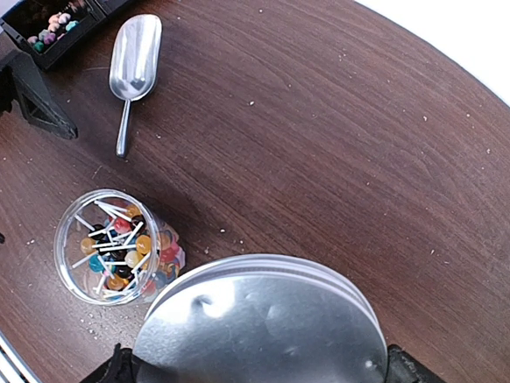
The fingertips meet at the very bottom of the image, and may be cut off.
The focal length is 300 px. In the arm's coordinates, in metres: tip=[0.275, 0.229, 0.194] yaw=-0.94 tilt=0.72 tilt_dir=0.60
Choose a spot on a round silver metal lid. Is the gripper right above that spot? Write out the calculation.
Round silver metal lid: at (259, 336)
Spot straight below the gripper: (259, 367)
Error right in the image ~ -0.001 m
Error up in the image ~ 0.014 m
Image right, in the arm's axes = (cos(yaw), sin(yaw)) = (cos(-0.94), sin(-0.94)) = (0.590, -0.808)
Image up, in the arm's axes = (-sin(yaw), cos(yaw)) = (0.808, 0.590)
Move = error right * image right + error up * image up = -0.001 * (0.590, -0.808) + 0.014 * (0.808, 0.590) = (0.011, 0.009) m
Target = tip + move = (0.275, 0.229) + (0.011, 0.009) = (0.286, 0.238) m
Length of the move = sqrt(0.011**2 + 0.009**2) = 0.014 m
Lined up (within 0.02 m)? 0.014 < 0.02, so yes
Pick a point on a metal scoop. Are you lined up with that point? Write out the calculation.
Metal scoop: at (132, 78)
Spot straight below the gripper: (259, 367)
Error right in the image ~ -0.140 m
Error up in the image ~ 0.264 m
Image right, in the arm's axes = (cos(yaw), sin(yaw)) = (cos(-0.94), sin(-0.94)) = (0.590, -0.808)
Image up, in the arm's axes = (-sin(yaw), cos(yaw)) = (0.808, 0.590)
Move = error right * image right + error up * image up = -0.140 * (0.590, -0.808) + 0.264 * (0.808, 0.590) = (0.131, 0.269) m
Target = tip + move = (0.275, 0.229) + (0.131, 0.269) = (0.406, 0.498) m
Length of the move = sqrt(0.131**2 + 0.269**2) = 0.299 m
Lined up (within 0.02 m)? 0.299 >= 0.02, so no
